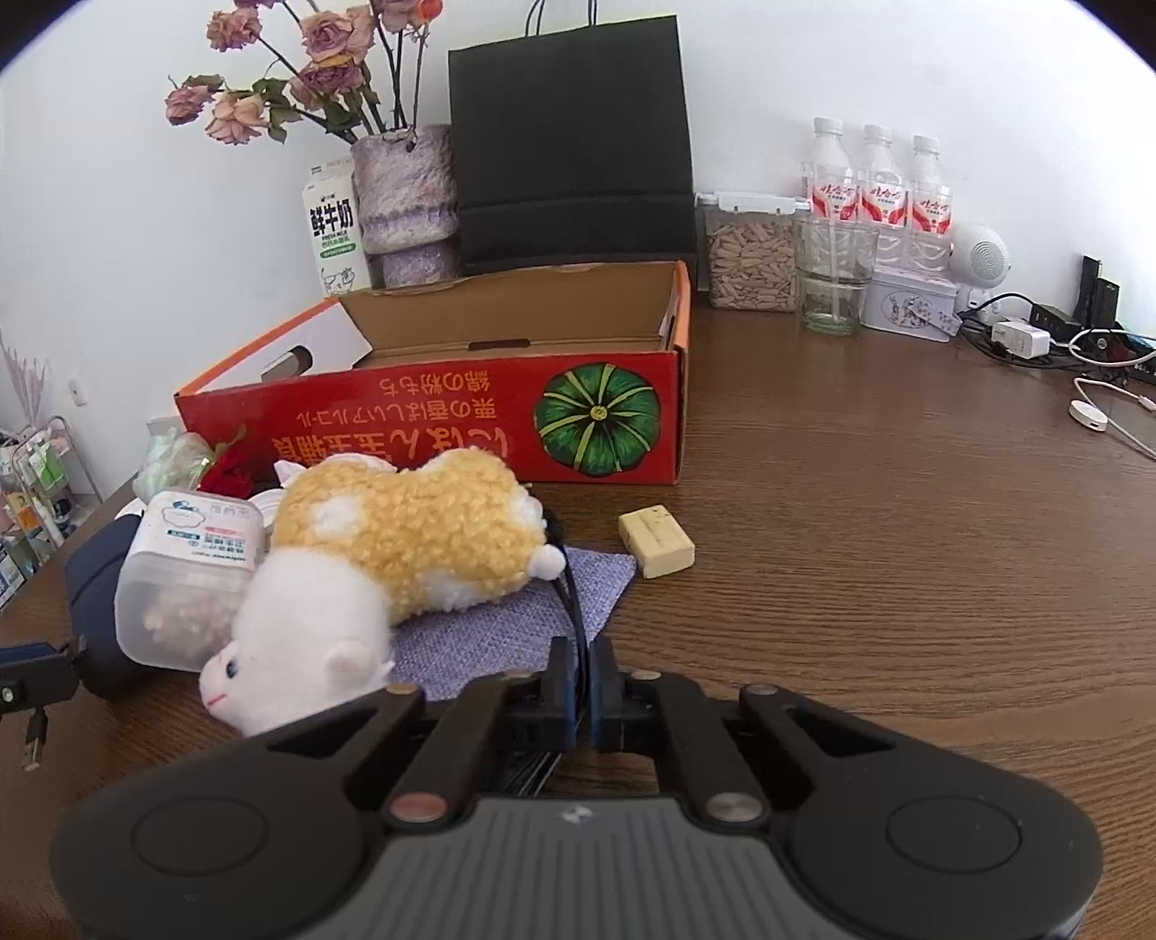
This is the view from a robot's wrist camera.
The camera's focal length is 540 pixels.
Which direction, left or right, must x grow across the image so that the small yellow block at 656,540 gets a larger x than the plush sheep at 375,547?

Right.

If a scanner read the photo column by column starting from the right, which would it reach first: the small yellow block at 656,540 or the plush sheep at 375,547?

The small yellow block.

